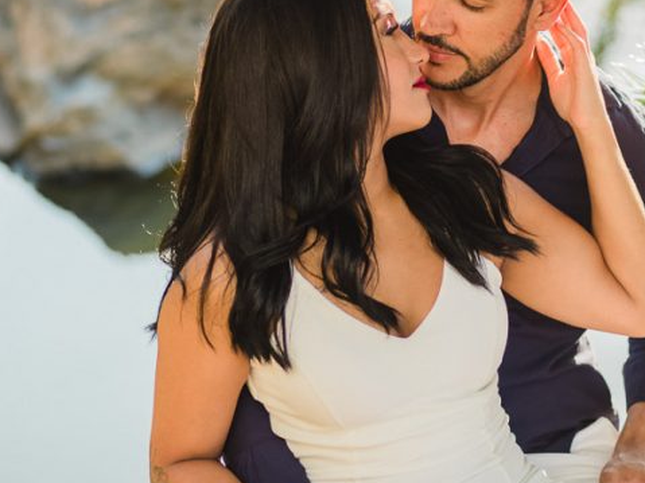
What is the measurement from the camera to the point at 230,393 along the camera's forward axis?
2.66m

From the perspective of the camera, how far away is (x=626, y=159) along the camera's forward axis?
325 centimetres

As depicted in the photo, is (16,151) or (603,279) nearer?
(603,279)

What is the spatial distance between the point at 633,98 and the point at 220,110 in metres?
1.18

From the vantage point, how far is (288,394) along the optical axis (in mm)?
2640

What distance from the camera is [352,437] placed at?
2623 mm

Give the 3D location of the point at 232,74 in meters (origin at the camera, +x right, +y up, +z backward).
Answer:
(-0.16, 0.29, -2.62)

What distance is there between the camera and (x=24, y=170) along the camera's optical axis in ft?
24.5

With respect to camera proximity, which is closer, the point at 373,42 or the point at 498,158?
the point at 373,42

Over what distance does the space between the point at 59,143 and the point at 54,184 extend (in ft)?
0.67

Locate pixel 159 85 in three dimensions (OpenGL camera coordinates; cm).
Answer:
(-80, 77, -748)

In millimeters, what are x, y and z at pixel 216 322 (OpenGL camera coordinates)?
(-182, -139, -2587)

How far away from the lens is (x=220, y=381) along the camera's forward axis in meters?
2.63

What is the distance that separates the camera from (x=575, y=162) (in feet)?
10.8

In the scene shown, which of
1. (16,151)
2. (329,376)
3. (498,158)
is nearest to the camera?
(329,376)

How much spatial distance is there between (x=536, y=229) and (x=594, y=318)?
22 cm

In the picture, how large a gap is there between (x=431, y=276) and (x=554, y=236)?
0.32 metres

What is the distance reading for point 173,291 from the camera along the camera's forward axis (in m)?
2.63

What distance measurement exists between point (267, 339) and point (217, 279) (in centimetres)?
14

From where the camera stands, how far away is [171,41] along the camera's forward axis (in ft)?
24.6

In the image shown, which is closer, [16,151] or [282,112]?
[282,112]

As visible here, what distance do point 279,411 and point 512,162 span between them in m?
0.88

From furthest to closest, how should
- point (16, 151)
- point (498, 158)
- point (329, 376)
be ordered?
point (16, 151) → point (498, 158) → point (329, 376)
